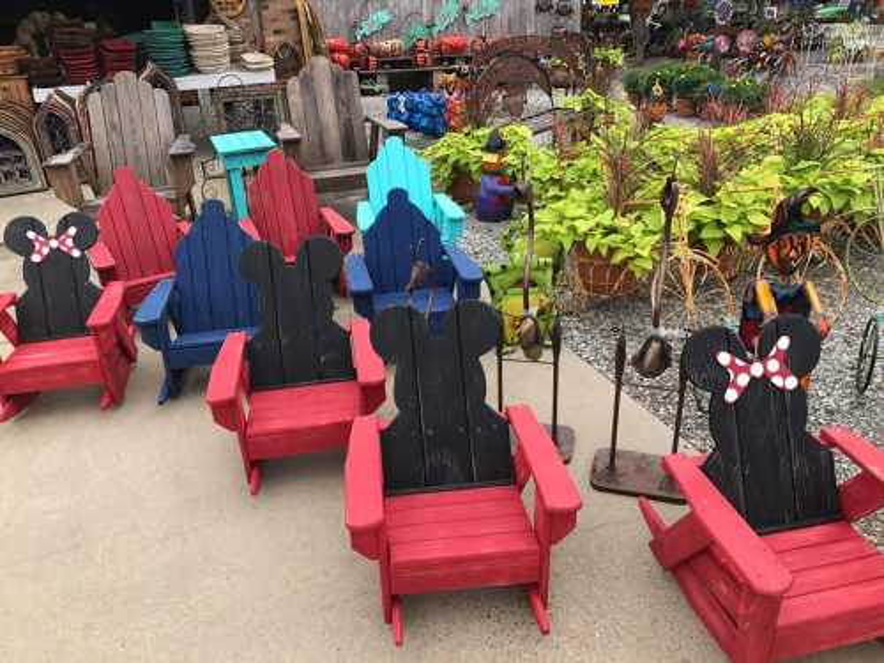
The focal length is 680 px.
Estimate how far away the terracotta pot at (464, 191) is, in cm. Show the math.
Opposite edges: (464, 173), (464, 205)
True size ≈ 29.5 cm
Size in the image = 205 − 173 = 32 px
Depth = focal length × true size / size in the image = 680 × 29.5 / 32 = 626.9 cm
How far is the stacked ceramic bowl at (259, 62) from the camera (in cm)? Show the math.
Opposite edges: (240, 63), (274, 63)
True size ≈ 41.8 cm
Size in the image = 274 − 240 = 34 px
Depth = focal length × true size / size in the image = 680 × 41.8 / 34 = 836.0 cm
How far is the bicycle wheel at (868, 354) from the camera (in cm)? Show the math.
Opposite edges: (875, 313), (861, 395)
True size ≈ 39.7 cm
Size in the image = √((875 − 861)² + (395 − 313)²) = 83 px
Depth = focal length × true size / size in the image = 680 × 39.7 / 83 = 325.3 cm
